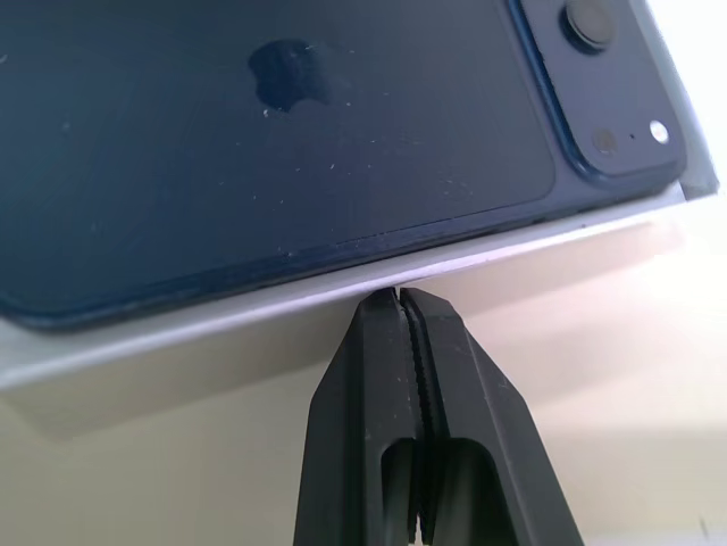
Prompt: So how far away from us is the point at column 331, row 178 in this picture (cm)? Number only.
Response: 8.5

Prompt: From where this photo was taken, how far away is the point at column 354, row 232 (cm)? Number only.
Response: 8.5

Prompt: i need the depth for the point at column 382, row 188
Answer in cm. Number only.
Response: 8.8

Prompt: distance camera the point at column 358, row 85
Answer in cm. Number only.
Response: 9.0

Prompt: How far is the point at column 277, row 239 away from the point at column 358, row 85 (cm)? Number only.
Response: 3.6

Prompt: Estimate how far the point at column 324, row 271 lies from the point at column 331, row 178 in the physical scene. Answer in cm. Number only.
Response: 1.8

